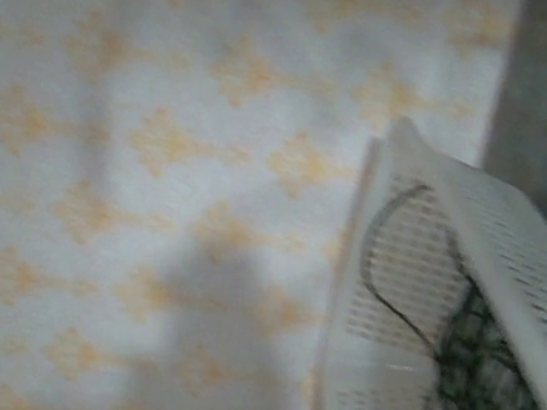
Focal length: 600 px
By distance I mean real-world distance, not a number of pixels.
A straight line from the spot at pixel 429,40 to the spot at pixel 16,5 would be 14 in long.
Relative to the camera, the spot at pixel 429,40 sits at a depth of 21 in.
The spot at pixel 435,262 is at a depth of 19 in.
The estimated depth of the spot at pixel 442,265 from the camera is 19 in.
The depth of the spot at pixel 77,285 is 22 in.
The camera's distance to the spot at pixel 8,247 comes out to 21 in.
